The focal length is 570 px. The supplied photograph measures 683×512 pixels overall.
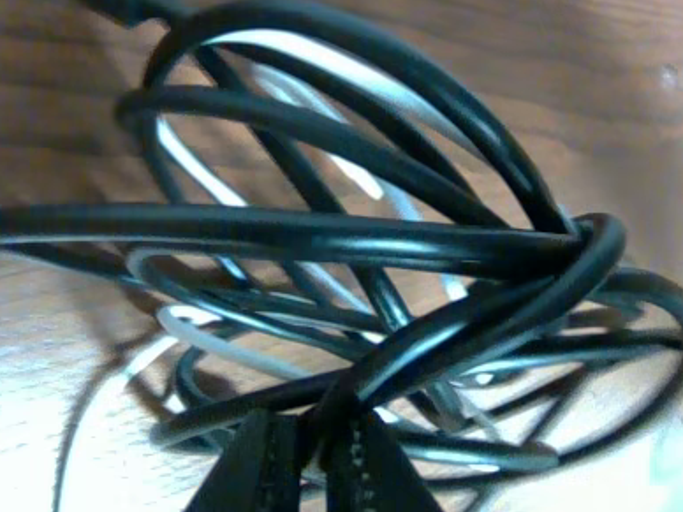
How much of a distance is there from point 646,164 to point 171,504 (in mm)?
340

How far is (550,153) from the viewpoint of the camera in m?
0.29

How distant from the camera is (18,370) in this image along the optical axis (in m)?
0.13

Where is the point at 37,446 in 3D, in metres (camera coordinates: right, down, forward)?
(-0.073, 0.046, 0.134)

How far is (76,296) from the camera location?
0.454 feet

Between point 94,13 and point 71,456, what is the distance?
0.362ft

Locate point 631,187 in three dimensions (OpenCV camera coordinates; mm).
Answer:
(174, -42, 350)

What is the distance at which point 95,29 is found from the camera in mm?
137

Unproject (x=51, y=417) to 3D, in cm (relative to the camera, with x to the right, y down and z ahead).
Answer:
(-7.0, 3.9, 13.6)

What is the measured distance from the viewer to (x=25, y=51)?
127 mm

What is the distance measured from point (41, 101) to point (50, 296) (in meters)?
0.05

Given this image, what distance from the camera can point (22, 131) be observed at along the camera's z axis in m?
0.13

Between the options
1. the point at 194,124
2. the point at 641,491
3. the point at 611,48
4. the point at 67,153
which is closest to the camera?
the point at 67,153

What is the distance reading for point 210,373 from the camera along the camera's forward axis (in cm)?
16.7

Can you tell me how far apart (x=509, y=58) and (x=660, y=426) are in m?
0.29

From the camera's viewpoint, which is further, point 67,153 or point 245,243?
point 67,153

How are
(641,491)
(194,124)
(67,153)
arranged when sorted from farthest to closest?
(641,491), (194,124), (67,153)

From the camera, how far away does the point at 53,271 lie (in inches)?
5.29

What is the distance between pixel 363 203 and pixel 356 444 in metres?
0.12

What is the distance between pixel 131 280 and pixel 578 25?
0.27 m

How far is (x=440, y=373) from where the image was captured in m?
0.09

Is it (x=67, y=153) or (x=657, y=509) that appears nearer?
(x=67, y=153)

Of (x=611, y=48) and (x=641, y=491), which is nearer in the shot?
(x=611, y=48)
